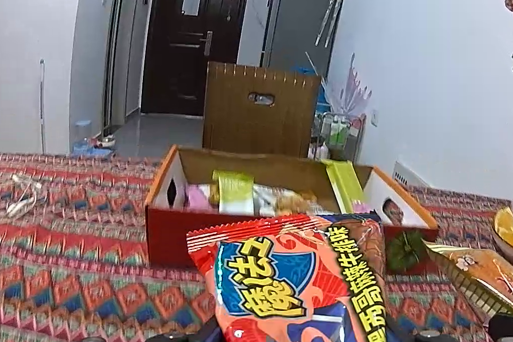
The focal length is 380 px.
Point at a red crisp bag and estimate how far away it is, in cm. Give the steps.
Pixel: (296, 286)
Endpoints: (220, 326), (384, 320)
Size in the image = √((384 − 220)² + (326 − 320)²) = 164 px
Real size ≈ 5.8 cm
Depth = focal length × real size ÷ size in the image = 380 × 5.8 ÷ 164 = 13.4 cm
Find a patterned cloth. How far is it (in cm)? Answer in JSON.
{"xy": [53, 277], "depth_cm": 32.0}
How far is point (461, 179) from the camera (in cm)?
122.4
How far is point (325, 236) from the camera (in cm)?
16.6
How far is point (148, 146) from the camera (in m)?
3.21
